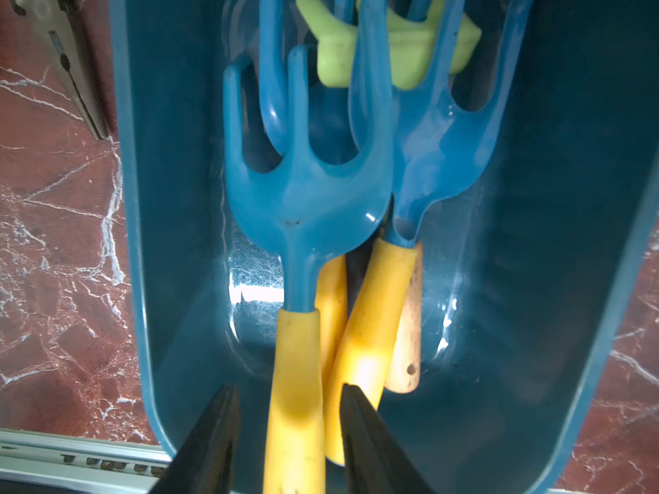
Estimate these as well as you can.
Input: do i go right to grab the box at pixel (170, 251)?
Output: No.
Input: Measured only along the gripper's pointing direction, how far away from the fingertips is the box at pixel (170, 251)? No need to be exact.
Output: I'd say 4 centimeters.
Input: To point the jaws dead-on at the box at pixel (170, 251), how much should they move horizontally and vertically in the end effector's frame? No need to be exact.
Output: It's 5 centimeters to the left and 3 centimeters up.
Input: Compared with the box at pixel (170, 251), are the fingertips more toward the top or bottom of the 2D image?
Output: The fingertips are nearer the bottom of the 2D image than the box at pixel (170, 251).
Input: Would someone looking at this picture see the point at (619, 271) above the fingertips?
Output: Yes.
